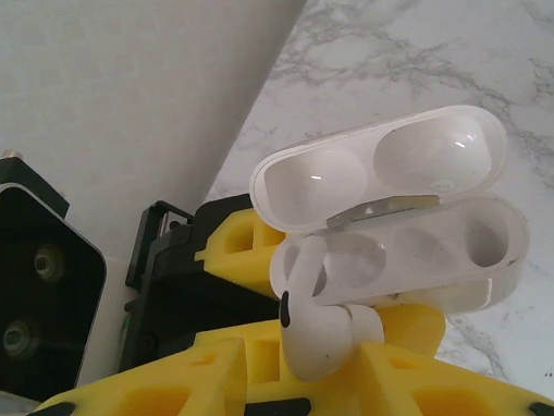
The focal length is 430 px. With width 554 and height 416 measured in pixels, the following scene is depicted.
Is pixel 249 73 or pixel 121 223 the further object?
pixel 249 73

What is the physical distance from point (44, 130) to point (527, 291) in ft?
1.942

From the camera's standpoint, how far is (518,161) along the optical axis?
0.408 m

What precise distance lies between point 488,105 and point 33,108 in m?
0.550

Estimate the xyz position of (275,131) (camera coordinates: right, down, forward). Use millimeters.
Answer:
(-1, -117, 653)

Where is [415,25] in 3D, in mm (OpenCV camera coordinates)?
(183, -241, 549)

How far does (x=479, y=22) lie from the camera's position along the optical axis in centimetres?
48.8

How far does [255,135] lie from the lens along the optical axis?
68.3 cm

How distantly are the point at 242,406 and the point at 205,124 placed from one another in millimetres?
678

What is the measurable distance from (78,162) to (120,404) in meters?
0.612

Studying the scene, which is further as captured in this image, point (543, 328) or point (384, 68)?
point (384, 68)

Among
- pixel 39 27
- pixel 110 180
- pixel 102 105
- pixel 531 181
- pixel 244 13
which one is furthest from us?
pixel 244 13

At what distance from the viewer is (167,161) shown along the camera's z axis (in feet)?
2.333

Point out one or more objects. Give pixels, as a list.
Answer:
- white charging case [431,252]

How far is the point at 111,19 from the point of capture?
1.922ft

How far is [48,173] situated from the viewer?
0.594 meters

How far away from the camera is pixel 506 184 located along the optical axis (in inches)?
16.10

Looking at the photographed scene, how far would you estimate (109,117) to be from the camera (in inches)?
24.62
